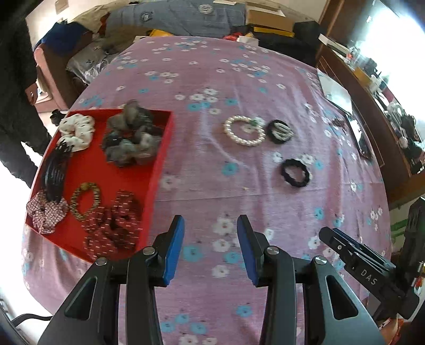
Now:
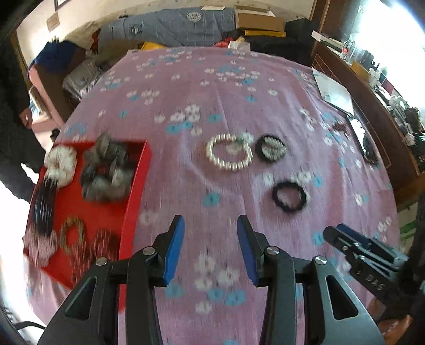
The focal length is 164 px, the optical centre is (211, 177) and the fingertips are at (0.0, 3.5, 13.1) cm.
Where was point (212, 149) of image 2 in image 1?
[229, 127]
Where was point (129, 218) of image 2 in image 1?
[152, 181]
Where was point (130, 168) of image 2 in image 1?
[156, 135]
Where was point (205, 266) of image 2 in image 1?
[223, 228]
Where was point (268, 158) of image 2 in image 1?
[278, 139]
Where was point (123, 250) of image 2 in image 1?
[146, 210]
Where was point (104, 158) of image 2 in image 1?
[131, 124]
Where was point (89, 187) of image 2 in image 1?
[114, 149]
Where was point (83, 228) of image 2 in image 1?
[100, 192]
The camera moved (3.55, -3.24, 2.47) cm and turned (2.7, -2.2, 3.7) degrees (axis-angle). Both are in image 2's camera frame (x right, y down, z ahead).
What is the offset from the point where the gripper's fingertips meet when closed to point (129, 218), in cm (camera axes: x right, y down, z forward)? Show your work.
Same point in image 1: (152, 181)
Lens distortion: too large to triangulate
Depth by eye ≈ 17.6 cm
Right of the camera ≈ -9.9 cm
Down from the camera ≈ 5.0 cm
From the fingertips = (right, down, depth) − fingertips = (-9.9, 5.0, 17.6) − (0.0, 3.5, 13.1) = (-9.9, 1.5, 4.5) cm
Is that point where the fingertips would close? no
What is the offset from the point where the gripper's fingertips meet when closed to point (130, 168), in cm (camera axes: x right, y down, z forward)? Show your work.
Same point in image 1: (156, 135)
Lens distortion: too large to triangulate
Depth by eye ≈ 19.4 cm
Right of the camera ≈ -10.6 cm
Down from the camera ≈ -1.1 cm
From the fingertips = (right, down, depth) − fingertips = (-10.6, -1.1, 19.4) − (0.0, 3.5, 13.1) = (-10.6, -4.6, 6.3) cm
Is that point where the fingertips would close? no
